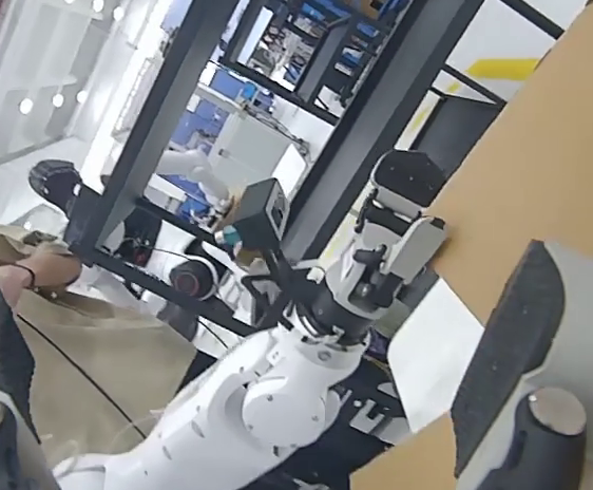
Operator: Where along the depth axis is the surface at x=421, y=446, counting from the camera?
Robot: 0.311 m.
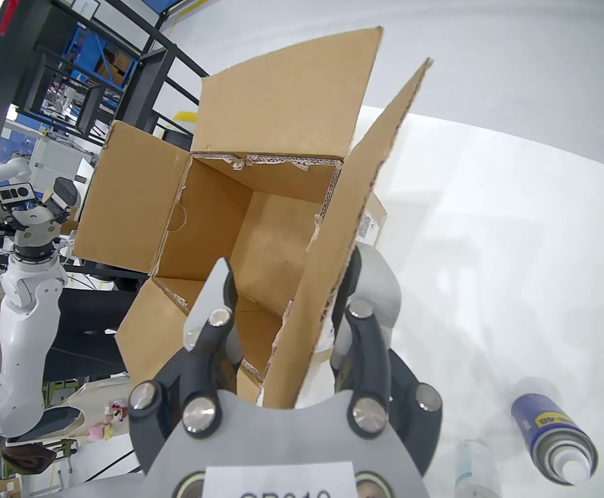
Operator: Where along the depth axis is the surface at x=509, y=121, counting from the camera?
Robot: 0.749 m.
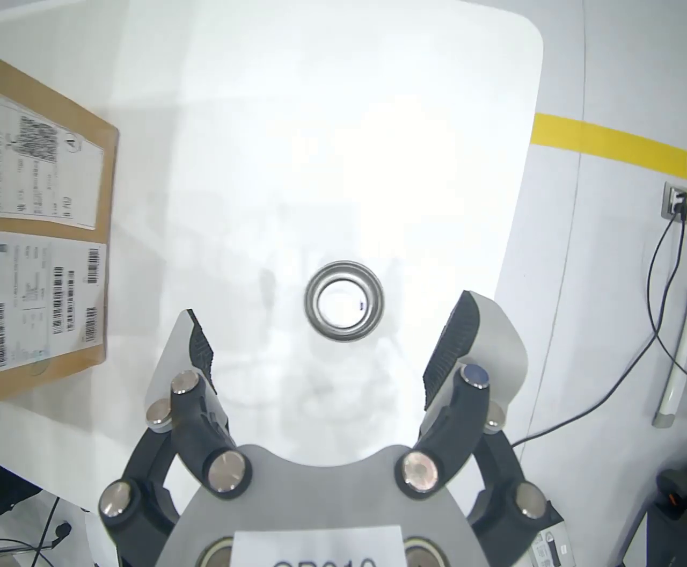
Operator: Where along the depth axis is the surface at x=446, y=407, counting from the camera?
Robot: 0.070 m.
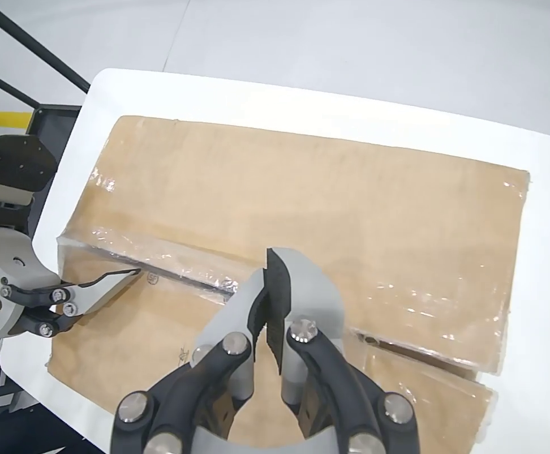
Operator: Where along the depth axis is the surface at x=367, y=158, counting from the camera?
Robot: 0.193 m.
